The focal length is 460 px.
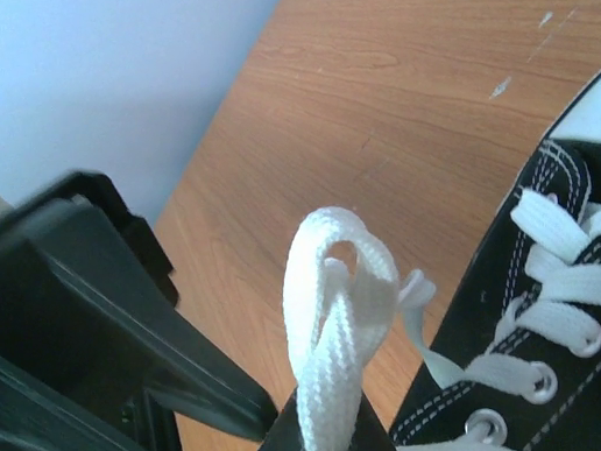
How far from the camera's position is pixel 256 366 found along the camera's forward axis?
1.029 feet

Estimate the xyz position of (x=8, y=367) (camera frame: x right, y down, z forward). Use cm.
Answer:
(-6.3, 3.1, 10.0)

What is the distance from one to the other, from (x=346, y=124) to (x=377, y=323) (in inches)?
11.19

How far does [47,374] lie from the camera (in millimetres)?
129

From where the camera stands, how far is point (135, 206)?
0.665 meters

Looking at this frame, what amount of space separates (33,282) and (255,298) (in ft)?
0.772

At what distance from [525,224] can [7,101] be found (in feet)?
2.025

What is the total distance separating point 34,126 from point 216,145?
22.9 centimetres

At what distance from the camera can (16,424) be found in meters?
0.095

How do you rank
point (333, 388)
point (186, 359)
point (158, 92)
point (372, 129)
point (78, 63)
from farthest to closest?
point (158, 92), point (78, 63), point (372, 129), point (186, 359), point (333, 388)

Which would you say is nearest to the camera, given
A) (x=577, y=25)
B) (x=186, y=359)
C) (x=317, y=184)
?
(x=186, y=359)

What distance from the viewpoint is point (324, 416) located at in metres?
0.063

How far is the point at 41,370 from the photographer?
12.7 cm

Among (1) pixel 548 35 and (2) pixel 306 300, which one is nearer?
(2) pixel 306 300

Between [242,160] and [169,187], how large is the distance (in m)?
0.234

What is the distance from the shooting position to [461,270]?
0.688 ft

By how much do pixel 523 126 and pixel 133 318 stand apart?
191 millimetres

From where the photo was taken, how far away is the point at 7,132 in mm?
577

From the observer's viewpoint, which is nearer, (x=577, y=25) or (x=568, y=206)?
(x=568, y=206)

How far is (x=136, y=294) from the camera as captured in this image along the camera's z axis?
118mm

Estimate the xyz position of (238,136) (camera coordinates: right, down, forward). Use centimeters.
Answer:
(-6.9, -9.9, 52.0)

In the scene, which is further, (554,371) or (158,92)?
(158,92)

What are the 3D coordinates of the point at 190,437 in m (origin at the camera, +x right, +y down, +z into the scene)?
(-0.084, 0.163, 0.346)
